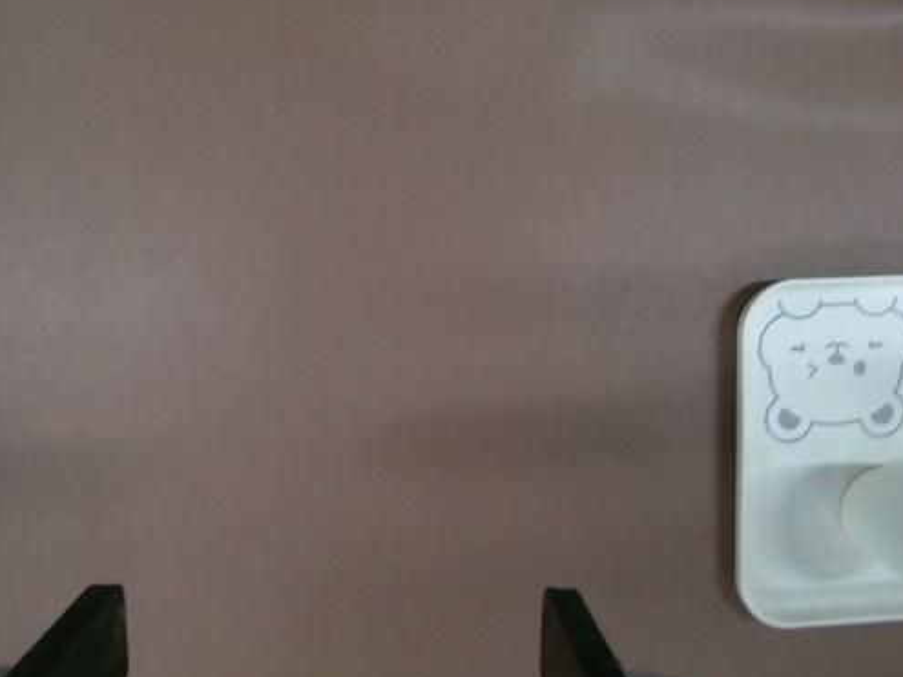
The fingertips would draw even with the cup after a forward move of 23.4 cm.
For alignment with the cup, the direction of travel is right.
